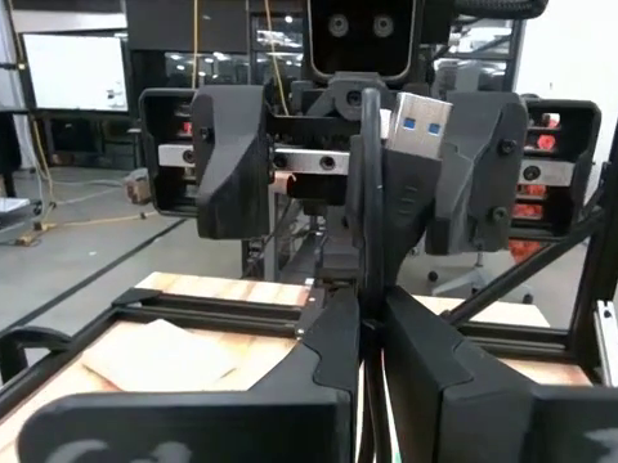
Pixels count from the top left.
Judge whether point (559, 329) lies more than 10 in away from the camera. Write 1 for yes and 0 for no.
1
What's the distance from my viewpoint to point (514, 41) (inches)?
152.8 in.
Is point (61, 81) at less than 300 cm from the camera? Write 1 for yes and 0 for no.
0
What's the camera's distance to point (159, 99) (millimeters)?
179 mm.
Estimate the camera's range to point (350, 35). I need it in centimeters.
17.1 cm.
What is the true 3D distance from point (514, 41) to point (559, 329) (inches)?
161.0 in.
